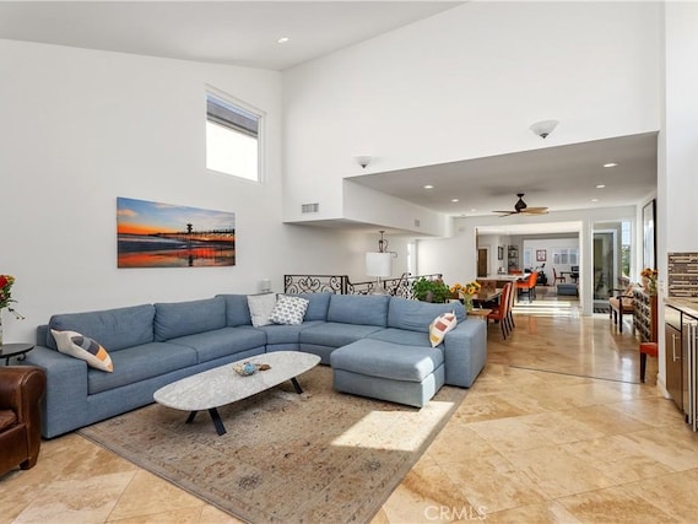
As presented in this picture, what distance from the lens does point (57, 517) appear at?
6.40 ft

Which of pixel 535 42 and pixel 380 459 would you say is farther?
pixel 535 42

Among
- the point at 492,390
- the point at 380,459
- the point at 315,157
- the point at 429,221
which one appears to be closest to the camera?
the point at 380,459

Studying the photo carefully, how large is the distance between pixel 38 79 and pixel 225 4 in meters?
1.86

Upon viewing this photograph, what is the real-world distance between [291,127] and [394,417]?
4.74m

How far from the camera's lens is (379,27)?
479 cm

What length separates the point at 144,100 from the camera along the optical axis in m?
4.30

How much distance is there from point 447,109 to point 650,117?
2.06 meters

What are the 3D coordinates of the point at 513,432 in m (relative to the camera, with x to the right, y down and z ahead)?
(1.24, 1.28, 2.71)

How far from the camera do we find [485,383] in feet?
12.4

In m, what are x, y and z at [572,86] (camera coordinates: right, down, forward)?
(2.34, -1.84, 3.76)

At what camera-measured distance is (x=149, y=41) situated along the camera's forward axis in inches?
157

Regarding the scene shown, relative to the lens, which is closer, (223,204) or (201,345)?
(201,345)

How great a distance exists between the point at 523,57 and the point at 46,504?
5.44m

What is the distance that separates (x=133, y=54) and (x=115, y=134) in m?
0.96

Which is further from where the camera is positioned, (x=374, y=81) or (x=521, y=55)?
(x=374, y=81)

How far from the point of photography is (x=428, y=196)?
6.99m

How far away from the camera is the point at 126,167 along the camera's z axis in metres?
4.15

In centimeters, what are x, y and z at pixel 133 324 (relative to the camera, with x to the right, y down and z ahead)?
(-221, 64, 382)

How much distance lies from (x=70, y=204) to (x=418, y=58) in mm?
4285

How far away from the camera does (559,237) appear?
50.4 ft

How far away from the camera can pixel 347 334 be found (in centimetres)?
436

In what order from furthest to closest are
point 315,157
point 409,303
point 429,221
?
point 429,221 → point 315,157 → point 409,303
